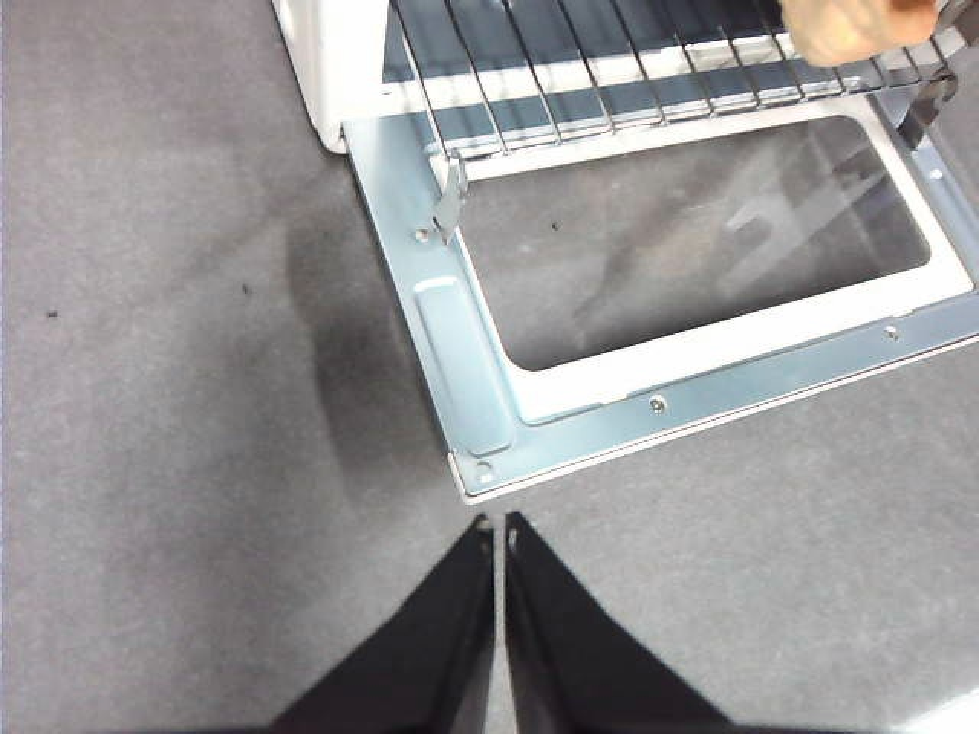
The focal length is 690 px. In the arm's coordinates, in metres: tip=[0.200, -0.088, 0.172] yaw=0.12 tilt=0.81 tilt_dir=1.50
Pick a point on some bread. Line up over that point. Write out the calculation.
Bread: at (849, 23)
Spot straight below the gripper: (427, 602)
Gap right in the picture ≈ 0.148 m
Gap up in the picture ≈ 0.206 m
Picture right, in the arm's axes = (cos(yaw), sin(yaw)) = (cos(0.12), sin(0.12)) = (0.993, 0.120)
Picture up, in the arm's axes = (-sin(yaw), cos(yaw)) = (-0.120, 0.993)
Move = gap right × picture right + gap up × picture up = 0.148 × (0.993, 0.120) + 0.206 × (-0.120, 0.993) = (0.122, 0.222) m
Goal = tip + move = (0.200, -0.088) + (0.122, 0.222) = (0.322, 0.134) m
Length of the move = √(0.122² + 0.222²) = 0.253 m
Lined up to begin with (within 0.02 m)? 0.253 ≥ 0.02, so no
